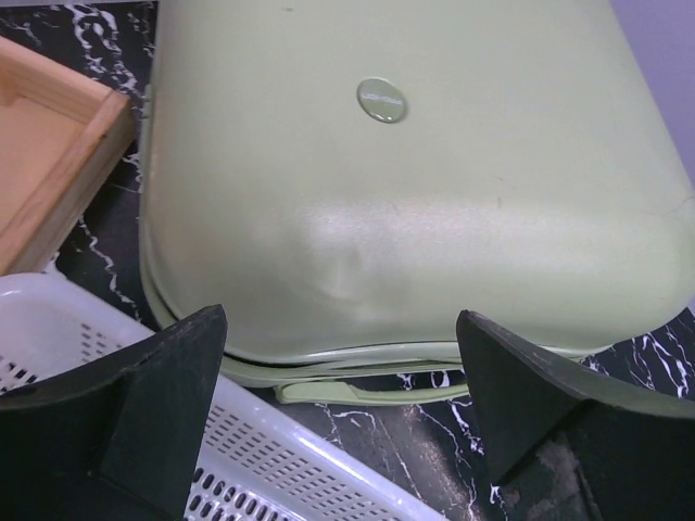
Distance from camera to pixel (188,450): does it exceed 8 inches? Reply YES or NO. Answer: NO
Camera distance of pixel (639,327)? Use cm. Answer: 27 centimeters
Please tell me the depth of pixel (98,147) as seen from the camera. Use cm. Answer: 33 centimeters
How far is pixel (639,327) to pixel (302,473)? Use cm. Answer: 24 centimeters
